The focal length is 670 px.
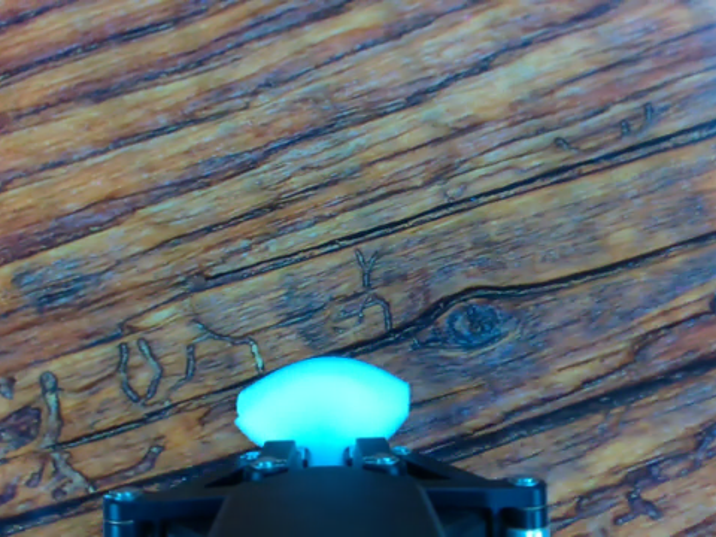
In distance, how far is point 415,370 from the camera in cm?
28.0

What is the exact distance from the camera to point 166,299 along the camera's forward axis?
10.81 inches

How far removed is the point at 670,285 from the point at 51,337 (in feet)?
0.841

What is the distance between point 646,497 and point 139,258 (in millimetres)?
232

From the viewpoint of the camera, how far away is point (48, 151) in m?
0.272

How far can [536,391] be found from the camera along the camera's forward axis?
283 millimetres

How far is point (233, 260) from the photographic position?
0.276 meters

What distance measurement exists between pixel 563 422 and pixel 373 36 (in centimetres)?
17.8

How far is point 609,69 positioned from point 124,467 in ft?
0.849

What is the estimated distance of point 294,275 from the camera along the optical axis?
0.911 feet

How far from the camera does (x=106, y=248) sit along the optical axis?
0.897ft

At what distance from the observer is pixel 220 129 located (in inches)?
10.90

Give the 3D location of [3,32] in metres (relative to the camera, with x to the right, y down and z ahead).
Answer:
(-0.145, -0.096, 0.272)

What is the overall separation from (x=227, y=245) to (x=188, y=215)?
20mm

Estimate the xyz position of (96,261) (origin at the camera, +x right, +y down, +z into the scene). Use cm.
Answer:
(-10.8, -0.3, 27.3)

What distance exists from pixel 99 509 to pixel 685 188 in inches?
10.86

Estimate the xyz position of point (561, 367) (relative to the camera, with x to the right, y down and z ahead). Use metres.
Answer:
(0.084, 0.041, 0.284)

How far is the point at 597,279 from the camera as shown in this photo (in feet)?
0.934
